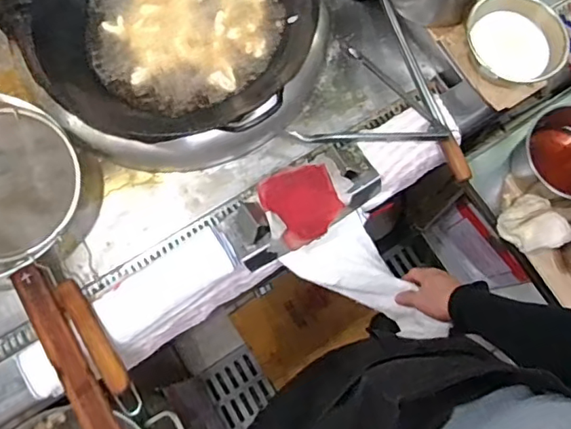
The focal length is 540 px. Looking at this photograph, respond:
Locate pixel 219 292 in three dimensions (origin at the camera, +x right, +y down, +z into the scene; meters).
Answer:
(-0.100, 0.117, 0.865)

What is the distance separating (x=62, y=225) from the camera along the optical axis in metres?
0.876

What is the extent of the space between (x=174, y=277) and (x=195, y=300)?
47 millimetres

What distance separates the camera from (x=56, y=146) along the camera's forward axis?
90.3 centimetres

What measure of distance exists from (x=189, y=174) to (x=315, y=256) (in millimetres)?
276

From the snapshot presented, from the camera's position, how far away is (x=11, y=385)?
0.847 meters

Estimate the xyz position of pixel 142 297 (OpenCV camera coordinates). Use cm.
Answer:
(-20.6, 11.7, 82.2)

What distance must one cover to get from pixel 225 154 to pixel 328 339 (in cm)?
81.4

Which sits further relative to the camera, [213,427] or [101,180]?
[213,427]

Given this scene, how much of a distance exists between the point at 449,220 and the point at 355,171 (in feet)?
1.935

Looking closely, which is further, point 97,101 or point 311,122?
point 311,122

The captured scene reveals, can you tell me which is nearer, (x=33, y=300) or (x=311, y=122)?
(x=33, y=300)

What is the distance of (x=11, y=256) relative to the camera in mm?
884

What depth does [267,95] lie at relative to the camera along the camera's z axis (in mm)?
848

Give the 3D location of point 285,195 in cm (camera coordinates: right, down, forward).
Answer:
(0.2, -3.2, 84.1)

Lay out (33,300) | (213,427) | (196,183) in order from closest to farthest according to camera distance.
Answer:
(33,300) < (196,183) < (213,427)

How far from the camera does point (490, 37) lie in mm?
1070

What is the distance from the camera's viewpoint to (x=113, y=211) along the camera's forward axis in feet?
3.153

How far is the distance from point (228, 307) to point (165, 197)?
2.257 feet

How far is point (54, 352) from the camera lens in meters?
0.782

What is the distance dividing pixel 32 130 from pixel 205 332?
84.6 cm

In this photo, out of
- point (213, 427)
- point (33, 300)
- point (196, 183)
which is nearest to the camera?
point (33, 300)

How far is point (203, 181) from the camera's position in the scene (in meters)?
0.951
